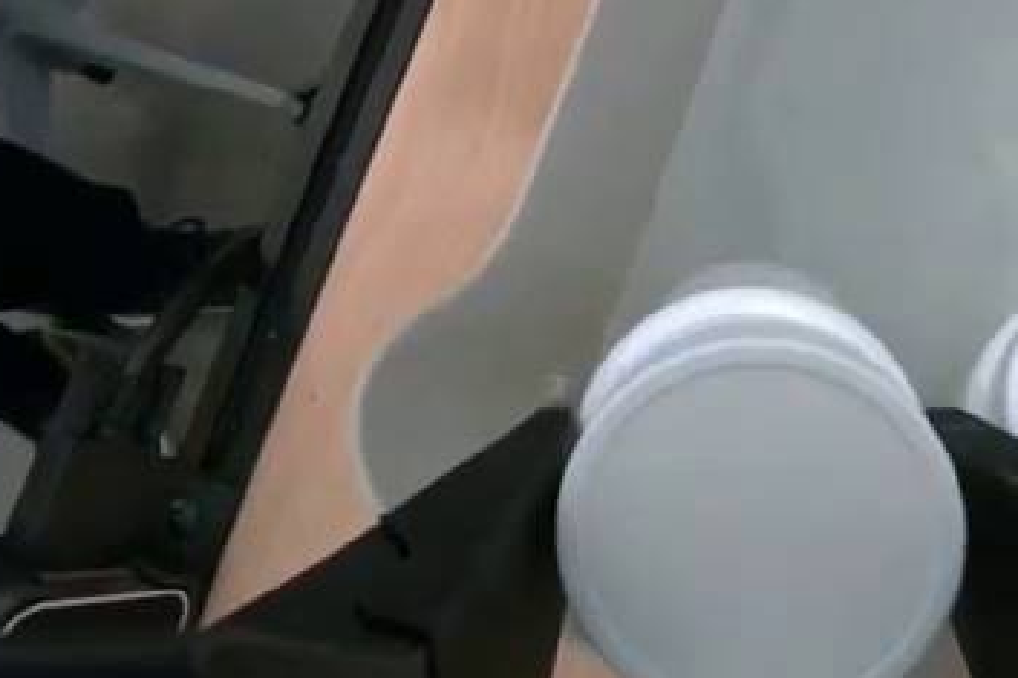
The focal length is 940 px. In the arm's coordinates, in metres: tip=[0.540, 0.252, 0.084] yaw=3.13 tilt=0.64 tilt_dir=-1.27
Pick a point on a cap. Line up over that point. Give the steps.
Cap: at (722, 350)
Spot straight below the gripper: (741, 442)
Offset right in the image ≈ 0.002 m
Offset up in the image ≈ 0.006 m
Image right, in the arm's axes = (cos(yaw), sin(yaw)) = (cos(3.13), sin(3.13)) = (-1.000, 0.012)
Image up, in the arm's axes = (-sin(yaw), cos(yaw)) = (-0.012, -1.000)
Move = offset right × image right + offset up × image up = 0.002 × (-1.000, 0.012) + 0.006 × (-0.012, -1.000) = (-0.002, -0.006) m
Goal = tip + move = (0.540, 0.252) + (-0.002, -0.006) = (0.538, 0.246) m
Length of the move = √((-0.002)² + (-0.006)²) = 0.006 m
Already lined up (within 0.02 m)? 0.006 < 0.02, so yes
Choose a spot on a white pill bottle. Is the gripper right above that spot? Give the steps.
White pill bottle: at (762, 517)
Spot straight below the gripper: (741, 442)
Offset right in the image ≈ 0.005 m
Offset up in the image ≈ -0.009 m
Image right, in the arm's axes = (cos(yaw), sin(yaw)) = (cos(3.13), sin(3.13)) = (-1.000, 0.012)
Image up, in the arm's axes = (-sin(yaw), cos(yaw)) = (-0.012, -1.000)
Move = offset right × image right + offset up × image up = 0.005 × (-1.000, 0.012) + (-0.009) × (-0.012, -1.000) = (-0.005, 0.009) m
Goal = tip + move = (0.540, 0.252) + (-0.005, 0.009) = (0.535, 0.261) m
Length of the move = √((-0.005)² + 0.009²) = 0.010 m
Lined up (within 0.02 m)? 0.010 < 0.02, so yes
